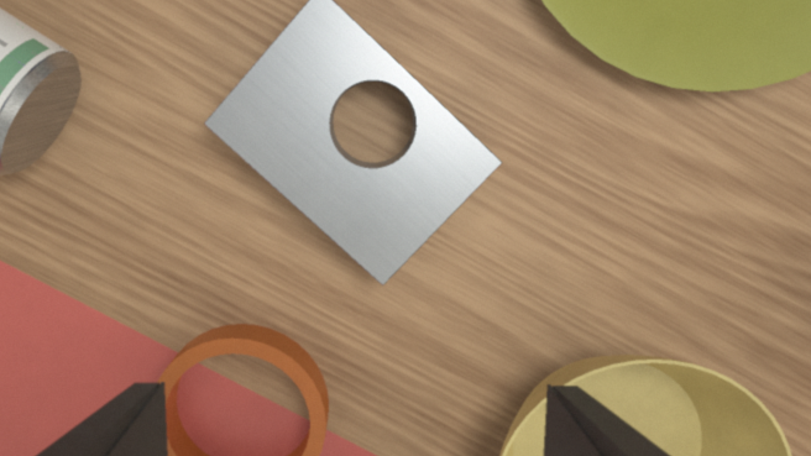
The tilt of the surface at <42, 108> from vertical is 0 deg.
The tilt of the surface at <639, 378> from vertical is 90 deg.
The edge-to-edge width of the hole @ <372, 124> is 4.0 cm.
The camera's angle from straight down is 10 deg.
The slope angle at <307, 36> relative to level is 0 deg.
